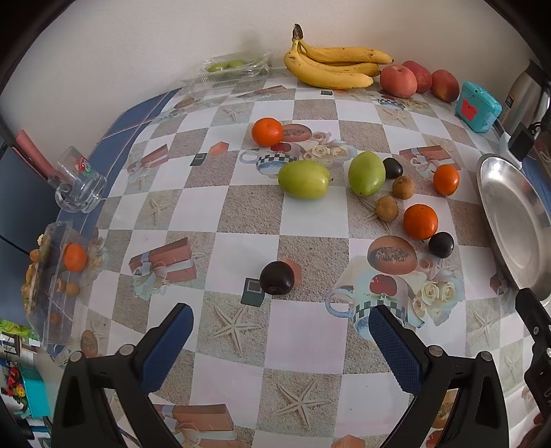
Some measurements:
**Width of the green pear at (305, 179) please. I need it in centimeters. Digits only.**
4.8

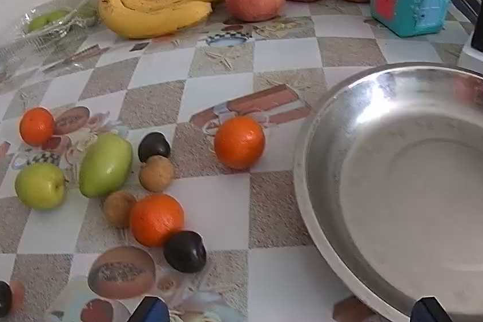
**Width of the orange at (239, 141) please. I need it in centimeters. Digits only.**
3.6

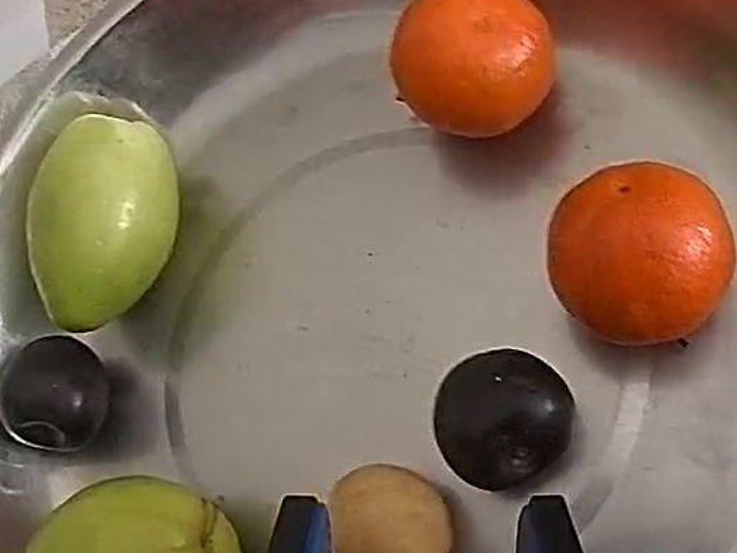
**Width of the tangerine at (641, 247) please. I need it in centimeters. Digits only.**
3.5

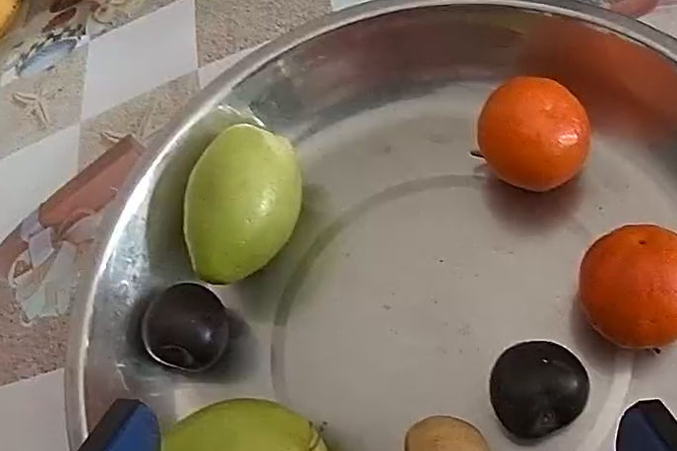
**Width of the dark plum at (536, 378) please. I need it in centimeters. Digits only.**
2.6

